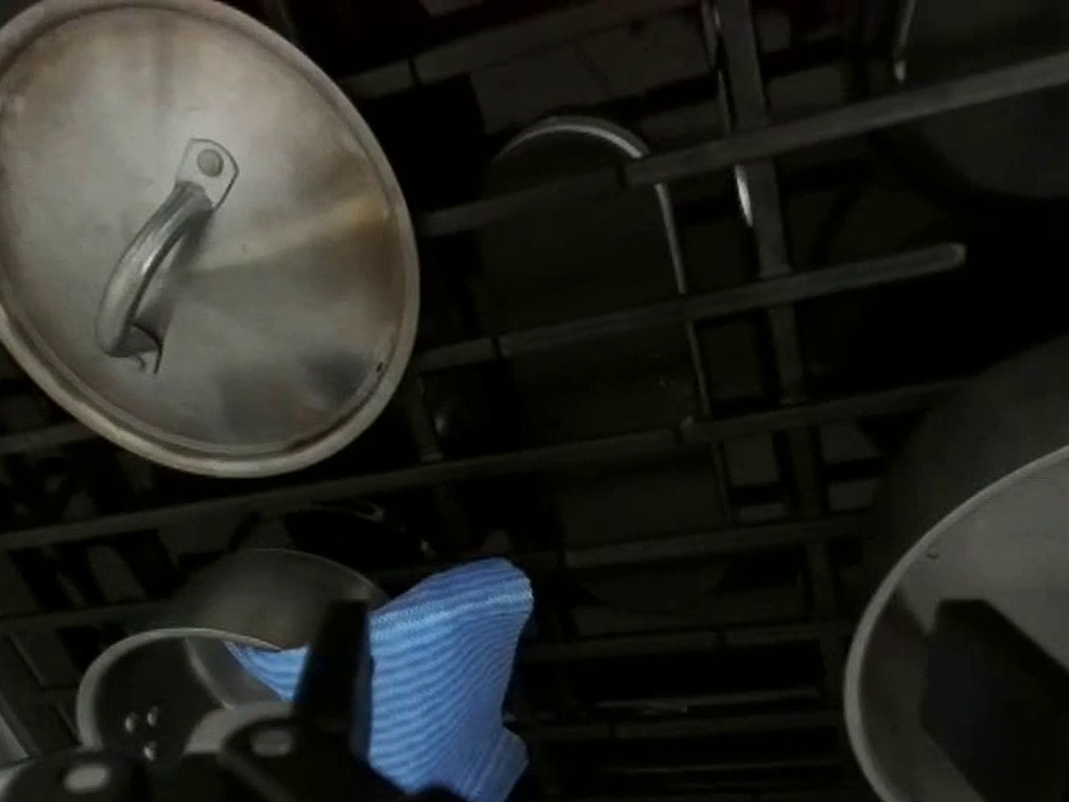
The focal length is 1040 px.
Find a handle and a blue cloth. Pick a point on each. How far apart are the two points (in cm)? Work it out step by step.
Handle: pixel (133, 305), depth ≈ 36.9 cm
Blue cloth: pixel (446, 626), depth ≈ 39.3 cm
Difference across the image ≈ 16.1 cm
Depth difference = 39.3 - 36.9 = 2.4 cm
Distance = sqrt(difference across the image^2 + depth difference^2) = sqrt(16.1^2 + 2.4^2) = 16.3 cm
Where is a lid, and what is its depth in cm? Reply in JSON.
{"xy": [184, 228], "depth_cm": 37.1}
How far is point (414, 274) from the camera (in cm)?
38.4
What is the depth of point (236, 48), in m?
0.357
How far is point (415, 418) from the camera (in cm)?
43.0
